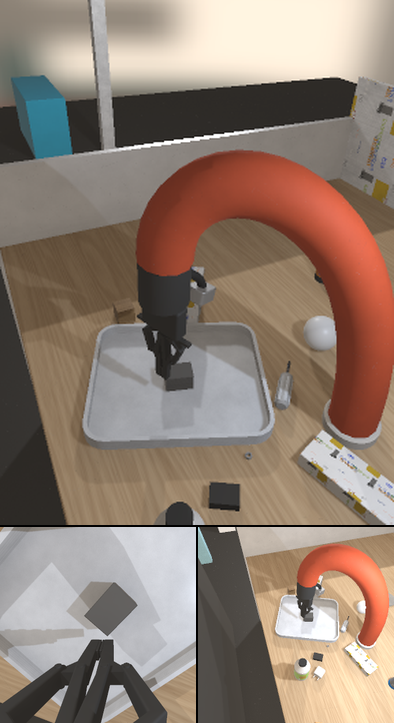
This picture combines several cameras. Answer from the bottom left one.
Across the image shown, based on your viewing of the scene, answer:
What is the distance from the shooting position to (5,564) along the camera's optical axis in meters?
0.19

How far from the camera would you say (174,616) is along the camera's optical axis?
0.17 meters

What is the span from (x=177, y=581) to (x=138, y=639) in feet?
0.28

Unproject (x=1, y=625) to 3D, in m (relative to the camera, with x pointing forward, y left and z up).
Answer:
(0.216, 0.127, -0.001)

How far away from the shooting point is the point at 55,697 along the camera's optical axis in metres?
0.21

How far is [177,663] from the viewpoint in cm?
17.6

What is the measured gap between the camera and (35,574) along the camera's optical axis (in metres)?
0.19

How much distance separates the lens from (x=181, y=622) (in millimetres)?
167

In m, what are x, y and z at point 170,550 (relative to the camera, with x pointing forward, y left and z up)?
(0.148, -0.083, 0.085)

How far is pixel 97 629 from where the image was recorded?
19.1cm

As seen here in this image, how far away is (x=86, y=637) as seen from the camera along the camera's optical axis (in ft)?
0.65

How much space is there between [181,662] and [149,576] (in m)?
0.12

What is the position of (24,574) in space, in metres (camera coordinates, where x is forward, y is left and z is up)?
(0.189, 0.086, 0.061)

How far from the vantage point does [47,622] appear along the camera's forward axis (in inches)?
7.95
